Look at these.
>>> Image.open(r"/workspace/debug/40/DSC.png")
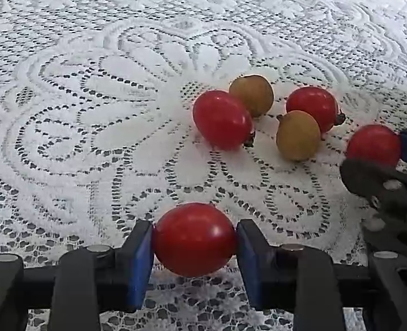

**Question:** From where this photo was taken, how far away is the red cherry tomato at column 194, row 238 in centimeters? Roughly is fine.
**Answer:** 15cm

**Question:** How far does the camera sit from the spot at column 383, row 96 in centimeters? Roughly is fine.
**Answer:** 31cm

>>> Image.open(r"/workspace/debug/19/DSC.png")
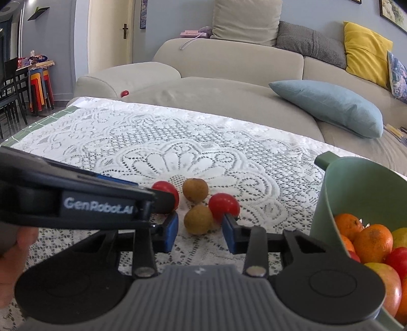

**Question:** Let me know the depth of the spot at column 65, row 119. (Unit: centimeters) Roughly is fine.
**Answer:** 41cm

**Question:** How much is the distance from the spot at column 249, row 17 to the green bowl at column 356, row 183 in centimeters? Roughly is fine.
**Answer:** 125cm

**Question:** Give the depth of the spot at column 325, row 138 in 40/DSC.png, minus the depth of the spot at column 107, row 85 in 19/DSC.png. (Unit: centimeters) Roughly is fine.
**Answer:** -40cm

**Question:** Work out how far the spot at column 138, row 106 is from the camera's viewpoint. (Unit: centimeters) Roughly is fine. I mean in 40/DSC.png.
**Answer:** 26cm

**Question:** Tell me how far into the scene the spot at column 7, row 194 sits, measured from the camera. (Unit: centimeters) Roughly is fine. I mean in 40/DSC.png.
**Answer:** 19cm

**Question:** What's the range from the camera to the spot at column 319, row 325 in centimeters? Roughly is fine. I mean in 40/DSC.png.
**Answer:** 7cm

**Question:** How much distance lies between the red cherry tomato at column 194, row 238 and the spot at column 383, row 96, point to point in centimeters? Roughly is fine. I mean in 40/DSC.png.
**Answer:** 23cm

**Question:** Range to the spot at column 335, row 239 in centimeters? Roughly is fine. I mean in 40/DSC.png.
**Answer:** 20cm

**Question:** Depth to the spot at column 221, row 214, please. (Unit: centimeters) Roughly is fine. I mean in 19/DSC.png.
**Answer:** 17cm

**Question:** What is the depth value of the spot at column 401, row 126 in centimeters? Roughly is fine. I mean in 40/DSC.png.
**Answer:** 28cm

